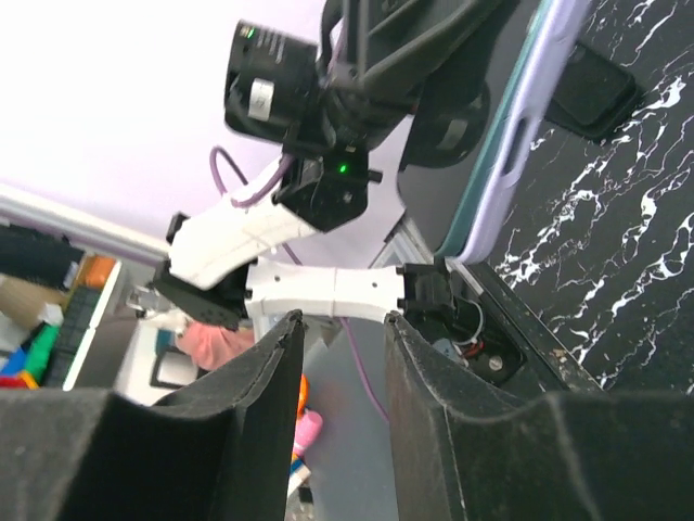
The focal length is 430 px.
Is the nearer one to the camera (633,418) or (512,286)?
(633,418)

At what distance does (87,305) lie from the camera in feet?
9.09

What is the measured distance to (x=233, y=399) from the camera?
76 mm

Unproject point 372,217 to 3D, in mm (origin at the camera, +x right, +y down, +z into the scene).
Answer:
(48, -92, 830)

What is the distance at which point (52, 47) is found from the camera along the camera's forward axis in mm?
556

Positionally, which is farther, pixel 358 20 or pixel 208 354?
pixel 208 354

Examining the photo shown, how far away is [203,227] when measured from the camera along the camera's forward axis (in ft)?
1.40

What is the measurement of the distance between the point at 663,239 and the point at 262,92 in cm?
43.2

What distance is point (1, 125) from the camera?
0.59m

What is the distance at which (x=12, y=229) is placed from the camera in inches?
25.46

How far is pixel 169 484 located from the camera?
4.6cm

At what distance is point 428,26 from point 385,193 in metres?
0.65

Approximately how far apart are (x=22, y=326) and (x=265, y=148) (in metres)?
2.79

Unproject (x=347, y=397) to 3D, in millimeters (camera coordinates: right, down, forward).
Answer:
(0, 252, 807)

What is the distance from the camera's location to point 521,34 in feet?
0.41

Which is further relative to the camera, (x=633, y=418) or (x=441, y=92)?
(x=441, y=92)

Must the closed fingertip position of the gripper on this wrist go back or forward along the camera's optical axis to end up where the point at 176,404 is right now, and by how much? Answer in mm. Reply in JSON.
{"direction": "back", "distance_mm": 77}

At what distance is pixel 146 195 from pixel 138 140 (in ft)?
0.31

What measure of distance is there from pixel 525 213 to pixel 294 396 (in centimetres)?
56.3

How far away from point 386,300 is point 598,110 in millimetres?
367

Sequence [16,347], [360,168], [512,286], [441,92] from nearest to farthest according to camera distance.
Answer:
1. [441,92]
2. [360,168]
3. [512,286]
4. [16,347]

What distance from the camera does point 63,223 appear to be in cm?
66.4

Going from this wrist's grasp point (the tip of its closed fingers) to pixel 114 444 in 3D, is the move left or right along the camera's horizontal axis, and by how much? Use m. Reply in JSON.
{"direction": "left", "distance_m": 0.018}

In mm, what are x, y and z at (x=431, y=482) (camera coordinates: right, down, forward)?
(13, 34, 66)

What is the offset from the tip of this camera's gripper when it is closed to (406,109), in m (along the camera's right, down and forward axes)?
(0.030, -0.096, 0.059)

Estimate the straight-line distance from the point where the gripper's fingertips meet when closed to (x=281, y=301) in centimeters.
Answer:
37.3

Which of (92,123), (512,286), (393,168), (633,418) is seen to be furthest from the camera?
(393,168)
